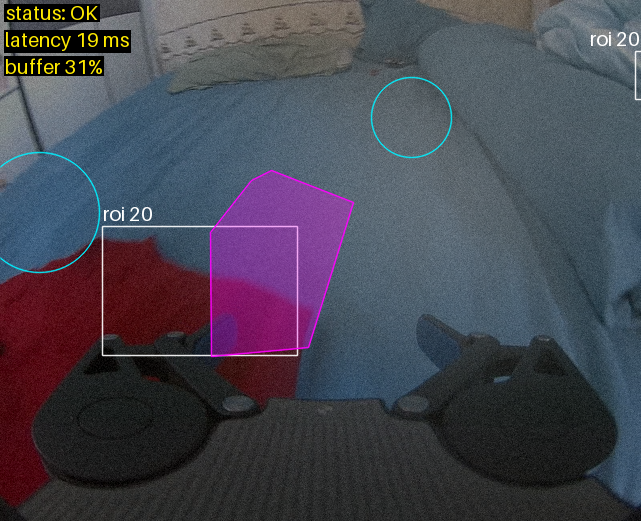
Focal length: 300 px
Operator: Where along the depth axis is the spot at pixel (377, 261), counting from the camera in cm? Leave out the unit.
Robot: 24
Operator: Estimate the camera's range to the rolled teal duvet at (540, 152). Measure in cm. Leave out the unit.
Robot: 23
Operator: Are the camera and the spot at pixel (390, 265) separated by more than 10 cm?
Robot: yes
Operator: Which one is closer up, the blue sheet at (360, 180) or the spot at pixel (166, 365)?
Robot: spot at pixel (166, 365)
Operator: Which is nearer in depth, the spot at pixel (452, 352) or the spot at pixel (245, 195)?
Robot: spot at pixel (452, 352)
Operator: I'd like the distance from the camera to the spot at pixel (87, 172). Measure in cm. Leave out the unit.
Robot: 45
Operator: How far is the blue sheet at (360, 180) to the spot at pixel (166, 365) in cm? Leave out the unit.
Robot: 29
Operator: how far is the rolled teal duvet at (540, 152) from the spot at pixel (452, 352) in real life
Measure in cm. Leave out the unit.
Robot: 26
